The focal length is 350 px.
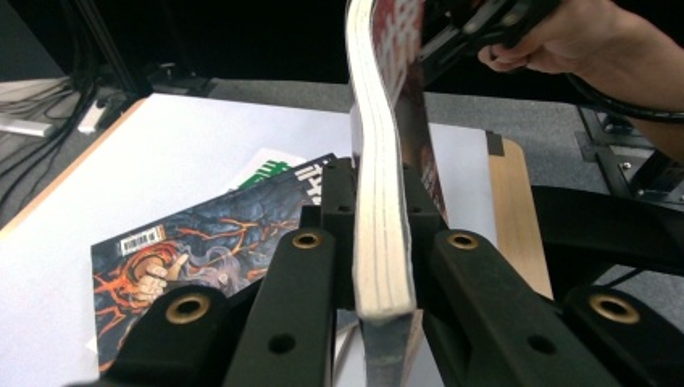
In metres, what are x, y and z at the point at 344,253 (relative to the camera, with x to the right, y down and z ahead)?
(0.001, 0.015, 0.084)

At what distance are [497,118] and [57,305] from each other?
5.298 ft

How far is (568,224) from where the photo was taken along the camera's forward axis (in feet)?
1.339

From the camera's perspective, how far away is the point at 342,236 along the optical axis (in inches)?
3.26

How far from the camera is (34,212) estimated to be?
38.4 cm

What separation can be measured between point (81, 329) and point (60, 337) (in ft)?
0.052

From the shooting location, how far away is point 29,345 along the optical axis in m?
0.289

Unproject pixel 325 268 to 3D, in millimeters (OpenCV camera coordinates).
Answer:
(-3, 14, 66)

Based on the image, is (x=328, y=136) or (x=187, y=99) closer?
(x=328, y=136)

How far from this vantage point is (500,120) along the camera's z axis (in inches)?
60.47

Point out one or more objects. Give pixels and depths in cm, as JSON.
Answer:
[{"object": "dark comic-style magazine", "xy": [200, 242], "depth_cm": 32.6}, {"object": "thick page block", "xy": [379, 242], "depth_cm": 6.6}]

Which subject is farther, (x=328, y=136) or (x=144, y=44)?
(x=144, y=44)

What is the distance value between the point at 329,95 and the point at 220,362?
1.668 m

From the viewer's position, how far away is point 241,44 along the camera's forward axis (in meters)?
1.392

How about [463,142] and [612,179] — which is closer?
[463,142]

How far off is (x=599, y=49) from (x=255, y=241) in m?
0.311

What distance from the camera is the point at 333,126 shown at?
480 millimetres

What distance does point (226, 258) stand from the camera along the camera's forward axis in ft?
1.028
